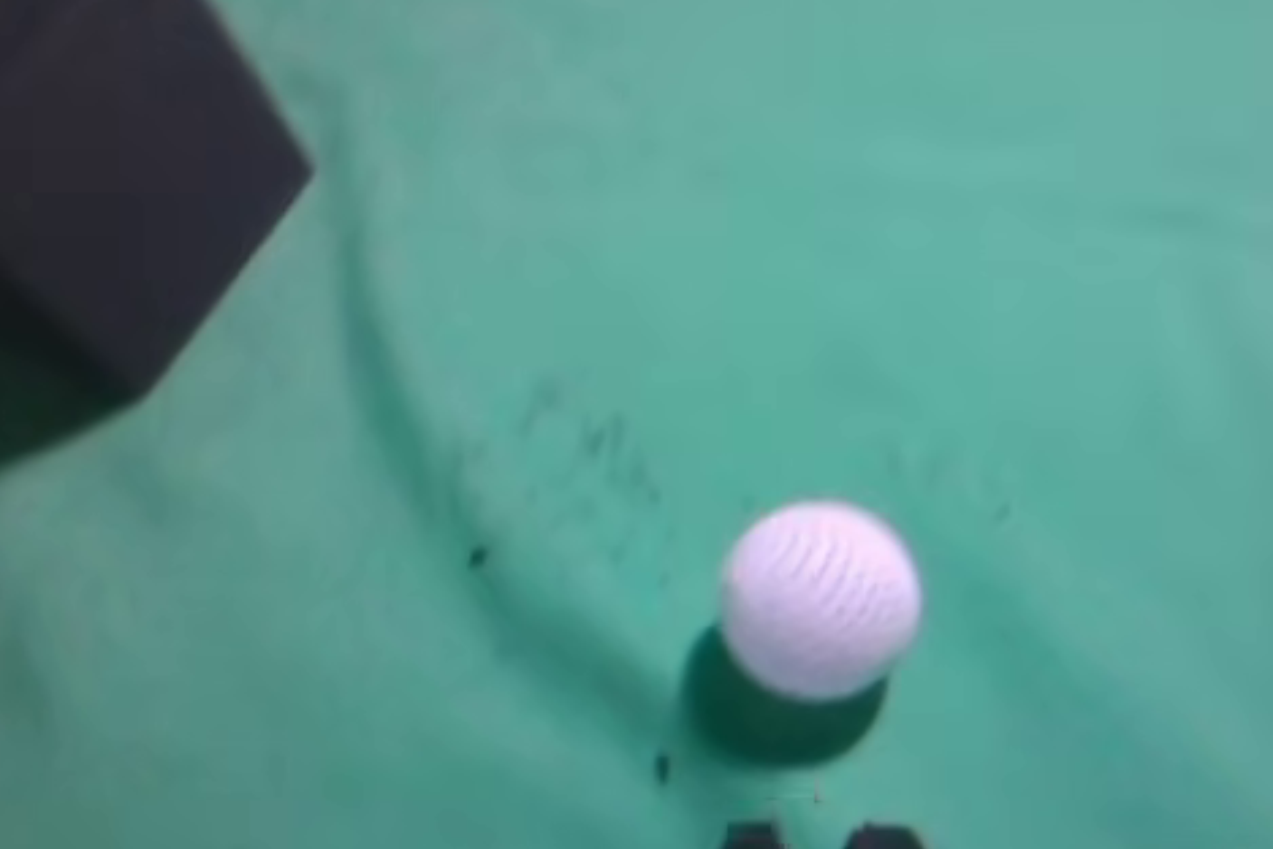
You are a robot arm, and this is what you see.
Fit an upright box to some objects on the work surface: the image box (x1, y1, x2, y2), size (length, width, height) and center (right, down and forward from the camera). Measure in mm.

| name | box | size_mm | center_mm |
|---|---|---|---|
| white golf ball | [722, 502, 923, 703] | [37, 34, 36] | [36, 39, 256] |

